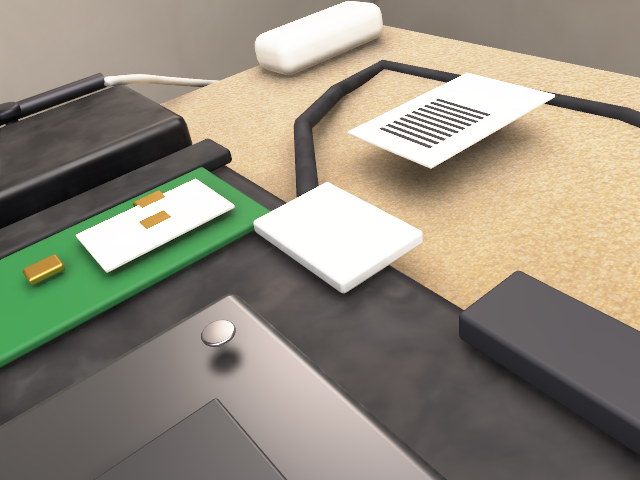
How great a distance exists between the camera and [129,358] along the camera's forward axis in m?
0.306

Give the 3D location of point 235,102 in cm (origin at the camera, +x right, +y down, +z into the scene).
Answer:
(-10.4, -16.9, 71.8)

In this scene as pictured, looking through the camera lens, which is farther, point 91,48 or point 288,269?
point 91,48

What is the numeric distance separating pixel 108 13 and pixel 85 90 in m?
1.370

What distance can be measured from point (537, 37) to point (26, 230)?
1834 millimetres

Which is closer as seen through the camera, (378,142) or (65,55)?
(378,142)

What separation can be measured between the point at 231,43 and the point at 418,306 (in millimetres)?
1936

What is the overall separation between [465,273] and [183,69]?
1.812 metres

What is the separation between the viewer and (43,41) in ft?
5.615

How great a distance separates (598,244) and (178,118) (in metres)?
0.362

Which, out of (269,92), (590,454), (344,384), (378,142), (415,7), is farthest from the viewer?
(415,7)

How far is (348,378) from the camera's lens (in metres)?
0.302

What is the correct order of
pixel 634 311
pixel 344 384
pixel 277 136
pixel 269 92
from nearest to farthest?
pixel 344 384
pixel 634 311
pixel 277 136
pixel 269 92

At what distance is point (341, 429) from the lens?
0.831 ft

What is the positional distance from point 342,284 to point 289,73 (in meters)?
0.479

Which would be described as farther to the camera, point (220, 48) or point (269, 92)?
point (220, 48)

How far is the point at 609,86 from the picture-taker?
610 millimetres

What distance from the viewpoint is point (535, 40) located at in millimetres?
1899

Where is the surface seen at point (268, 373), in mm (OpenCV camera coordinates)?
(-25, 65, 285)

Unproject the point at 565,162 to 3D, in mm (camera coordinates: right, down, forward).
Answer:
(212, -67, 503)

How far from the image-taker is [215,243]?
402mm

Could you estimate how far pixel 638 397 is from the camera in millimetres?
245

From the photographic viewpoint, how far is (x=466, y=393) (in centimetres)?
28.4
